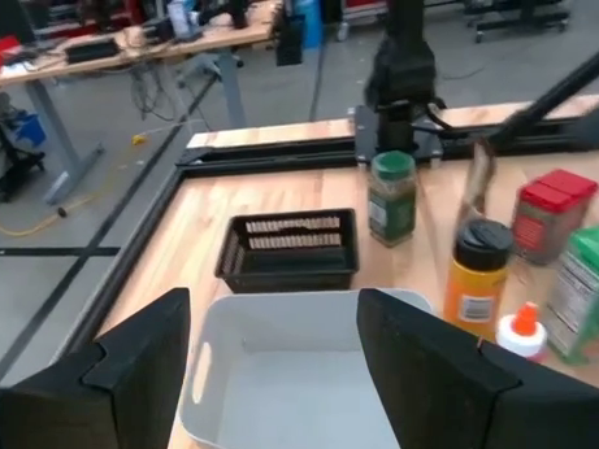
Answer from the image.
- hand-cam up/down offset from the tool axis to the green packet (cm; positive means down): 11.4
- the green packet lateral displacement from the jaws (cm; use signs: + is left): -26.7
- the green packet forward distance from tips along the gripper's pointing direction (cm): 18.9
